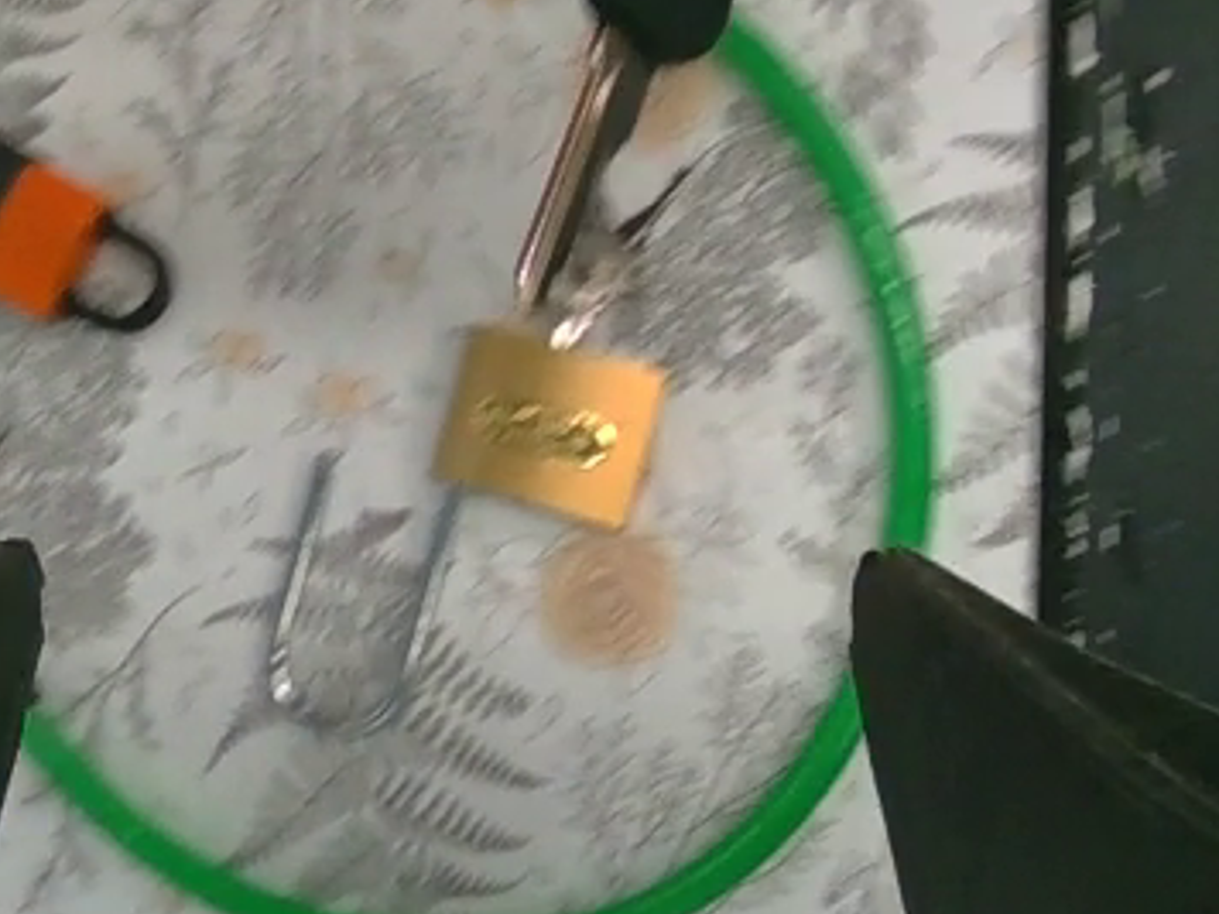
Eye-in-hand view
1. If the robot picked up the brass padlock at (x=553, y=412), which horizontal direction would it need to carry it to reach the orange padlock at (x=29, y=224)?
left
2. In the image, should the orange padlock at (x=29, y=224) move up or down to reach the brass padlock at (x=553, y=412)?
down
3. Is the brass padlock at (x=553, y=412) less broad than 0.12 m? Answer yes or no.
yes
